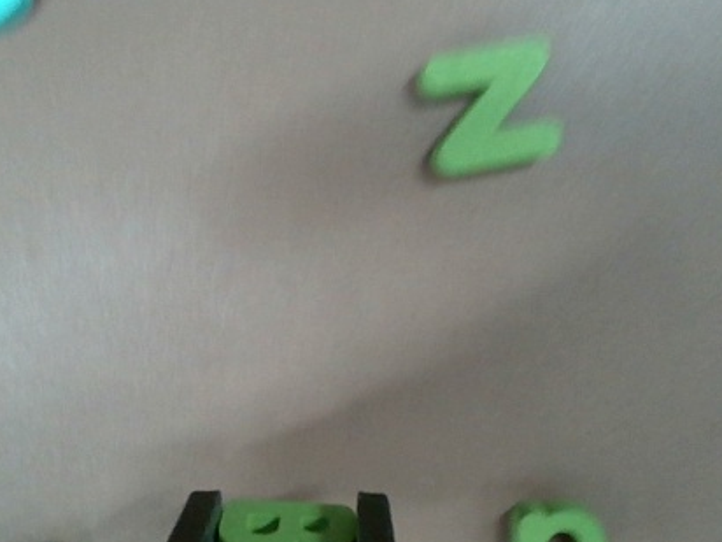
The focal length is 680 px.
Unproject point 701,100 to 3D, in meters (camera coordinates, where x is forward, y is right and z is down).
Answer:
(0.188, 0.092, -0.046)

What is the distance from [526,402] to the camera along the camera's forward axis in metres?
0.189

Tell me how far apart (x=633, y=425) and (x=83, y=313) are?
0.507 feet

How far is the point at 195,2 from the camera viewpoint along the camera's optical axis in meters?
0.175

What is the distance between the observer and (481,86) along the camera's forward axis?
177 mm

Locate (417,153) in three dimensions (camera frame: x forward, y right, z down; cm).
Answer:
(18.2, 1.5, -3.1)

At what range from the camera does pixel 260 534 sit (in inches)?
5.65

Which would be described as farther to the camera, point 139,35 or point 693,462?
point 693,462

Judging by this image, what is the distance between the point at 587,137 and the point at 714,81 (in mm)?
37

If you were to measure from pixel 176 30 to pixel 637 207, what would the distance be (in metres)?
0.131

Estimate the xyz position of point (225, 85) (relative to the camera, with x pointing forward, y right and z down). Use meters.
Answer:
(0.177, -0.035, -0.048)

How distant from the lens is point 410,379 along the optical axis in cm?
18.6

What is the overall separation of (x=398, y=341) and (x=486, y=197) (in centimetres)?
4.5

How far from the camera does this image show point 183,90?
176 mm

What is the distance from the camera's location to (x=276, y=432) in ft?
0.603

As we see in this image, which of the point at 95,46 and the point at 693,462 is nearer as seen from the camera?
the point at 95,46

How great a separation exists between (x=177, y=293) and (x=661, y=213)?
133 millimetres

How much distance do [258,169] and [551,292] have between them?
8.6 centimetres

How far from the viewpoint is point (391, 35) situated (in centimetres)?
18.0

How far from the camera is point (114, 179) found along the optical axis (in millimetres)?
176
